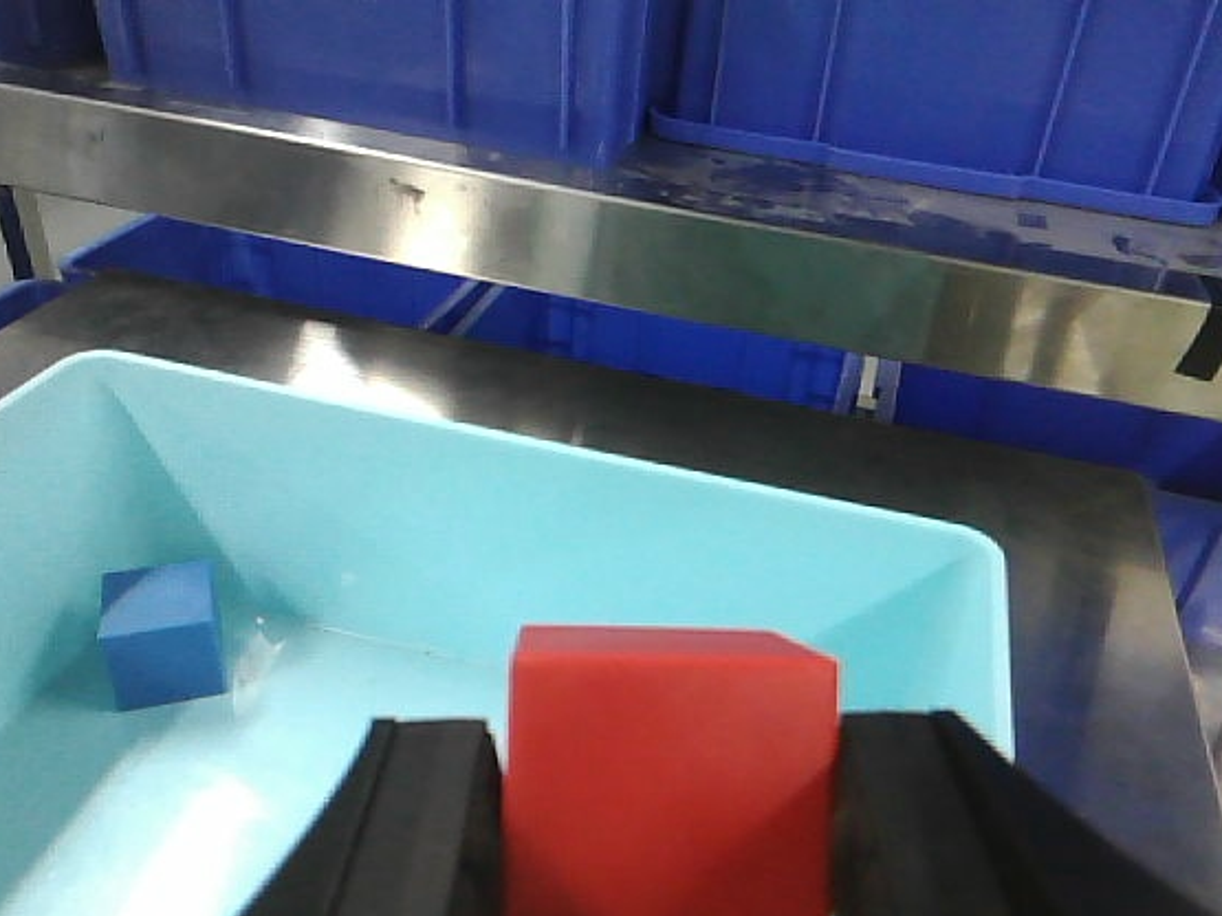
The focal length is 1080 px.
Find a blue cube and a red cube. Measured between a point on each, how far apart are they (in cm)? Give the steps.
Blue cube: pixel (159, 630), depth: about 36.2 cm
Red cube: pixel (670, 795), depth: about 10.7 cm
Difference in the image plane: about 16.7 cm
Depth difference = 36.2 - 10.7 = 25.5 cm
Straight-line distance = sqrt(difference in the image plane^2 + depth difference^2) = sqrt(16.7^2 + 25.5^2) = 30.5 cm
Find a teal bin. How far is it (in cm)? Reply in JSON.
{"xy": [573, 540], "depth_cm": 37.3}
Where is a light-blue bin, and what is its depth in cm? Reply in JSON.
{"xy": [989, 578], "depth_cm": 32.7}
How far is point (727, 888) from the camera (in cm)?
11.0
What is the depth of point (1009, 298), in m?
0.524
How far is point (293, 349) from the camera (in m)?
0.599
